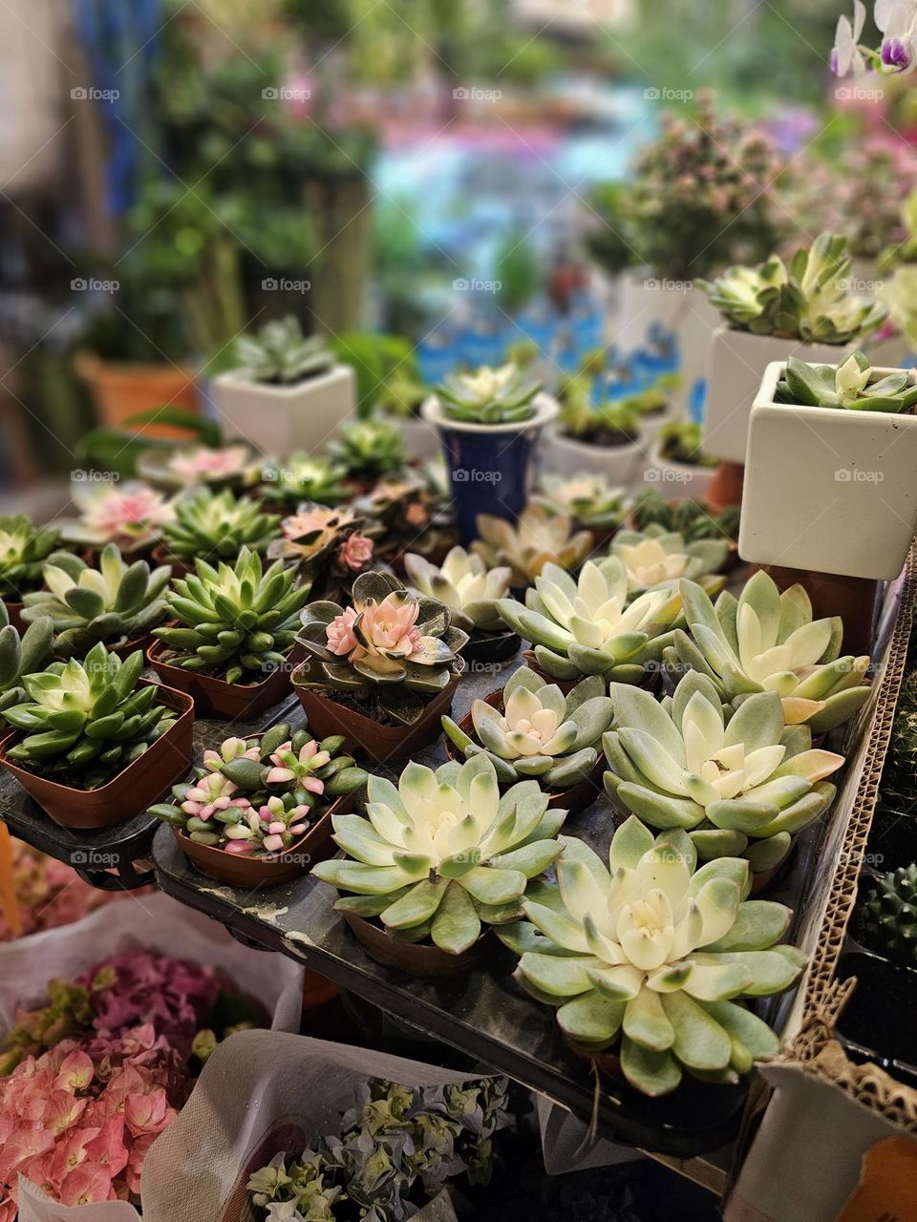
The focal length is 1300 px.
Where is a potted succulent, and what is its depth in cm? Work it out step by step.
Location: (654, 958)
Edge pixels: (540, 887), (779, 1042)
Span in pixels = √((779 − 540)² + (1042 − 887)²) = 285 px
True span ≈ 11.3 cm
Distance = focal length × true span / span in pixels = 1300 × 11.3 / 285 = 51.5 cm
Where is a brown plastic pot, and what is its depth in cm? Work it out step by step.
Location: (371, 729)
Edge pixels: (307, 720), (440, 724)
Span in pixels = √((440 − 307)² + (724 − 720)²) = 133 px
True span ≈ 6.6 cm
Distance = focal length × true span / span in pixels = 1300 × 6.6 / 133 = 64.5 cm
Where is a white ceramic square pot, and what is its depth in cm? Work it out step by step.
Location: (746, 382)
Edge pixels: (703, 446), (787, 340)
Span in pixels = √((787 − 703)² + (446 − 340)²) = 135 px
True span ≈ 8.5 cm
Distance = focal length × true span / span in pixels = 1300 × 8.5 / 135 = 81.9 cm
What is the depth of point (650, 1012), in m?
0.508
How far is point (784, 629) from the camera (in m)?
0.669
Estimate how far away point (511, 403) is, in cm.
84.4
